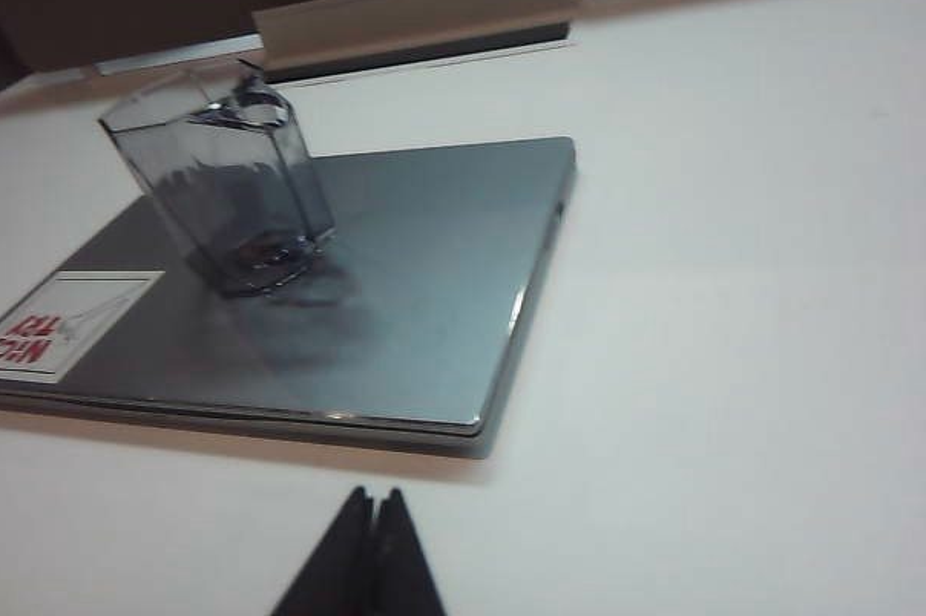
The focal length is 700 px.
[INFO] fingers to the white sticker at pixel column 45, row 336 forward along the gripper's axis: 0.242 m.
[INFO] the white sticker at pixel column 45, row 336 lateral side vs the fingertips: Left.
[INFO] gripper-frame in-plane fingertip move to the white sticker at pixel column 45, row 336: 0.220 m left, 0.167 m down.
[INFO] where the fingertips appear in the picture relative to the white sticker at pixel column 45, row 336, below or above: Below.
